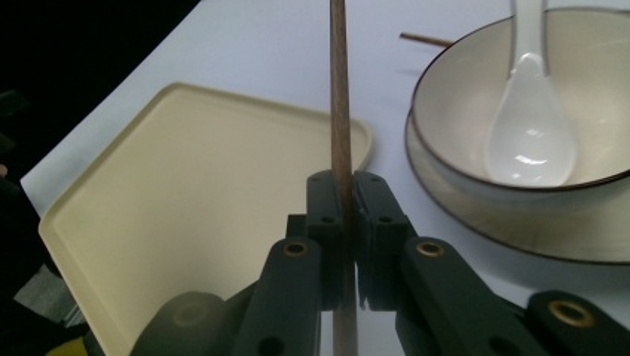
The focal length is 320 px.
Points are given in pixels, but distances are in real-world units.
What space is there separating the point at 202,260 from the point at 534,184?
250mm

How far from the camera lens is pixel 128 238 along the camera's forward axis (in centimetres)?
34.2

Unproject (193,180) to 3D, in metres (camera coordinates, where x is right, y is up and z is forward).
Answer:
(-0.129, -0.001, 0.346)

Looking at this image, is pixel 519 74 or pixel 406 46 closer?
pixel 519 74

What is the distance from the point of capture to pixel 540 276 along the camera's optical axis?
0.17 meters

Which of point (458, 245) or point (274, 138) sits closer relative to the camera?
point (458, 245)

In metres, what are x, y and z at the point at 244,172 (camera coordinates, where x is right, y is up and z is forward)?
(-0.068, 0.006, 0.319)

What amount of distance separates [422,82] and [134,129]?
0.43 metres

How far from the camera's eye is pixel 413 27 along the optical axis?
13.11 inches

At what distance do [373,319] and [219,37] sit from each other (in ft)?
1.66

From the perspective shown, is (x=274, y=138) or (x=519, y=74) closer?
(x=519, y=74)

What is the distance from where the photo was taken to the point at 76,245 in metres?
0.38

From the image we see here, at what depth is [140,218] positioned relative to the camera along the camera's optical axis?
35.1 cm

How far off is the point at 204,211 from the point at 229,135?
0.10 meters

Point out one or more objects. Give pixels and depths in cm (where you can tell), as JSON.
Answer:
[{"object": "chopstick", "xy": [341, 111]}, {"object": "white spoon", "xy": [529, 126], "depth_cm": 18.0}, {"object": "plate", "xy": [520, 235], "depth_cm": 16.4}, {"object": "bowl", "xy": [476, 95], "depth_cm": 19.8}]

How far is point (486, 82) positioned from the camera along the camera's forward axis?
195mm

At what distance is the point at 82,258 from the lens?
35.6 centimetres

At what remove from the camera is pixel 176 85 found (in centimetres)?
47.6
